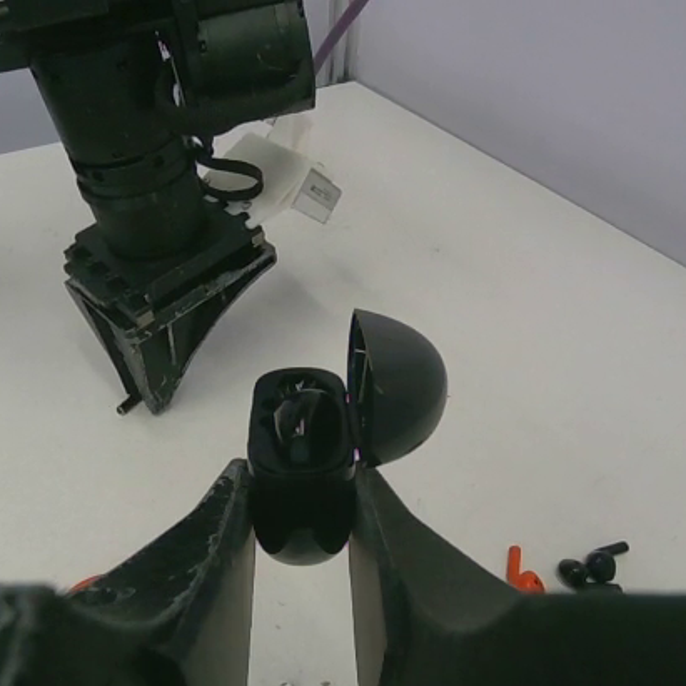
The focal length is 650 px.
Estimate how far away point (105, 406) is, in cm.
40.7
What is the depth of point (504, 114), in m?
0.691
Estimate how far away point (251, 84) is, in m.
0.278
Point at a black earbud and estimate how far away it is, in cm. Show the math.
Position in the image: (593, 573)
Endpoints: (560, 564), (615, 566)
Size in pixels = √((615 - 560)² + (566 - 564)²) = 55 px
True size ≈ 2.8 cm
Distance from the camera = focal length · true size / size in pixels = 650 · 2.8 / 55 = 33.1 cm
